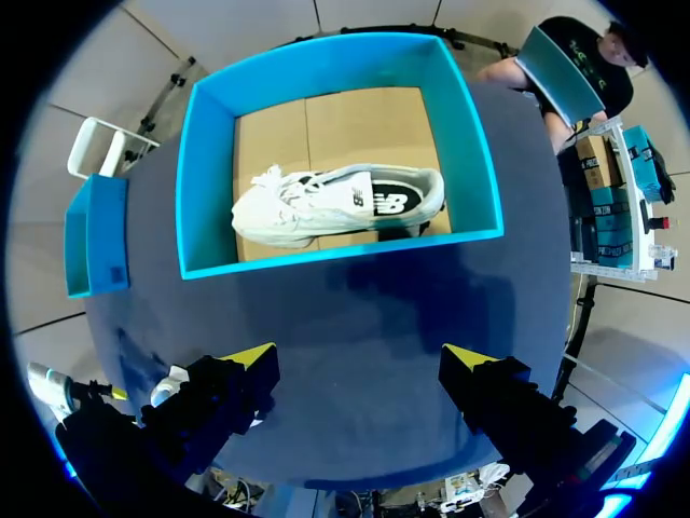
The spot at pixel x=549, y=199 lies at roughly 33 cm from the camera.
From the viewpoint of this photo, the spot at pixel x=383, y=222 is 25 cm away.
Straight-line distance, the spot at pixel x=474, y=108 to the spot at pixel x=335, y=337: 39 cm.
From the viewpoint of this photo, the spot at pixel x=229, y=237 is 33 cm away.
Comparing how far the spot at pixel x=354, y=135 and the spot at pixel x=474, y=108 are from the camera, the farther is the spot at pixel x=354, y=135.
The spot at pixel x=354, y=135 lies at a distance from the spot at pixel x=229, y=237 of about 26 cm.
